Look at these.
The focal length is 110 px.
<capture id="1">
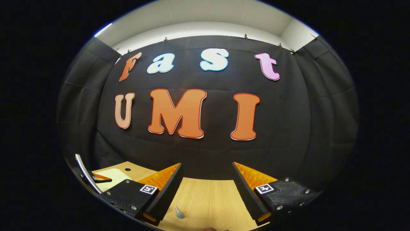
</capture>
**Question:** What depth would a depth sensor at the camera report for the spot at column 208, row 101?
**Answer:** 22.1 in.

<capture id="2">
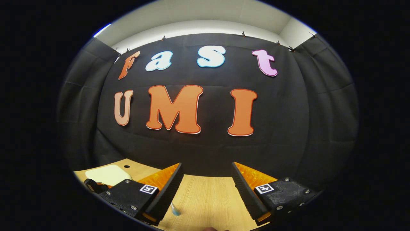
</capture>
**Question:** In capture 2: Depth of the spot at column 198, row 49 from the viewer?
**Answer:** 22.5 in.

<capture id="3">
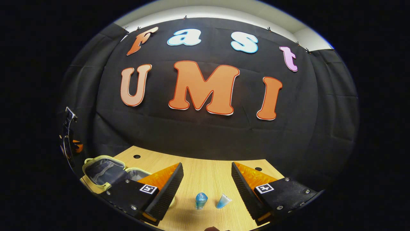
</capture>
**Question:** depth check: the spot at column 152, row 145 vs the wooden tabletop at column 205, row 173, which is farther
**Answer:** The spot at column 152, row 145.

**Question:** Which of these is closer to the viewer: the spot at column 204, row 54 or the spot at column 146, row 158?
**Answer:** The spot at column 204, row 54.

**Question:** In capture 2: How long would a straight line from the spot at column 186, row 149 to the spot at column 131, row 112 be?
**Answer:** 19.4 in.

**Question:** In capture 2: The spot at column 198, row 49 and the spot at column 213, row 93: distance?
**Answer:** 16.0 in.

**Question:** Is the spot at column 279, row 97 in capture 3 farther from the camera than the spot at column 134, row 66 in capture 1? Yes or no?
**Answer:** No.

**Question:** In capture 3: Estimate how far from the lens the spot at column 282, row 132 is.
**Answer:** 23.3 in.

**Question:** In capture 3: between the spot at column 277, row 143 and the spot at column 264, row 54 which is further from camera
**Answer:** The spot at column 277, row 143.

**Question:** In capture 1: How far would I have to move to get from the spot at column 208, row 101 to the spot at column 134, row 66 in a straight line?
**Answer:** 30.4 in.

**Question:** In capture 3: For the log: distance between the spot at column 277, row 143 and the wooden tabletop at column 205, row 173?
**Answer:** 21.8 in.

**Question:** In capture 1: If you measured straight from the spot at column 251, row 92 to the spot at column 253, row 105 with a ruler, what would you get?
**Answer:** 3.7 in.

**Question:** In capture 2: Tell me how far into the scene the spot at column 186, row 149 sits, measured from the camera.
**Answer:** 23.4 in.

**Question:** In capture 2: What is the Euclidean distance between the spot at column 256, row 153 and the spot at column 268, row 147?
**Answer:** 3.7 in.

